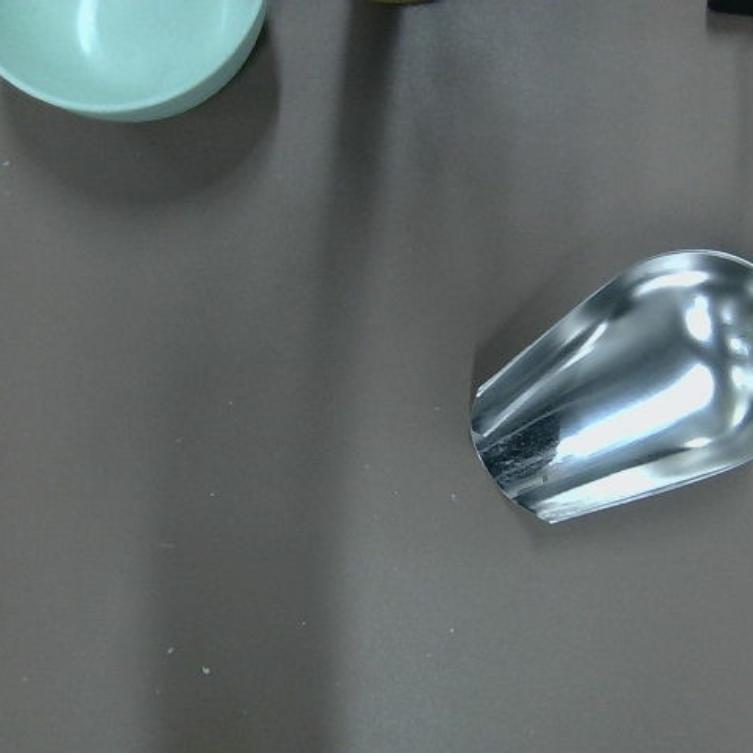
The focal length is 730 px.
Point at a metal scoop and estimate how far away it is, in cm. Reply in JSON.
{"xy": [645, 386], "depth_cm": 32.7}
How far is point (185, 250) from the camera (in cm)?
34.9
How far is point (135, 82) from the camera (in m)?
0.345
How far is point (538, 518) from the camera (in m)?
0.344
